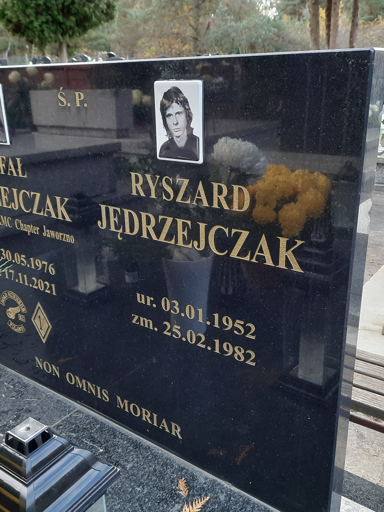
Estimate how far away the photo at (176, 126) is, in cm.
75.3
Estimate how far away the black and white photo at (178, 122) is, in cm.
75.3
